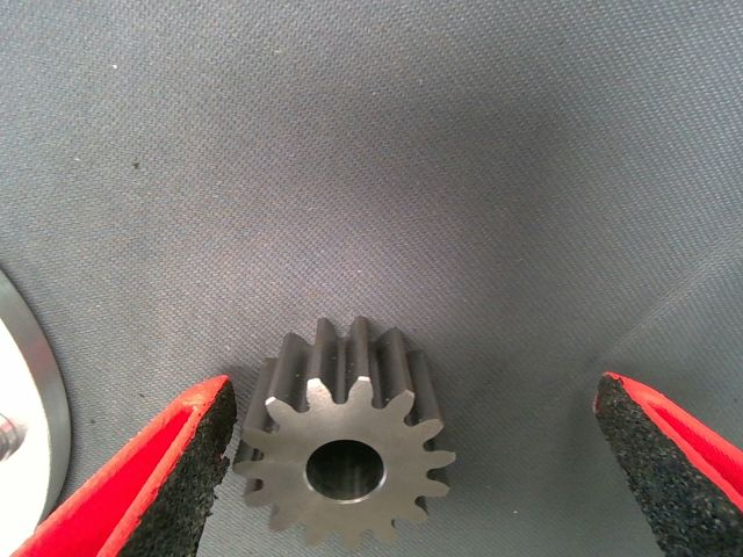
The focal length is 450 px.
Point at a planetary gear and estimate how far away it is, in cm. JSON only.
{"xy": [345, 463], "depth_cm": 9.0}
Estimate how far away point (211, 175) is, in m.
0.088
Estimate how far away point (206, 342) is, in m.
0.100
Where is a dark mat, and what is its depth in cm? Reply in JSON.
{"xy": [464, 174], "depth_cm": 9.0}
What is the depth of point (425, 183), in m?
0.090
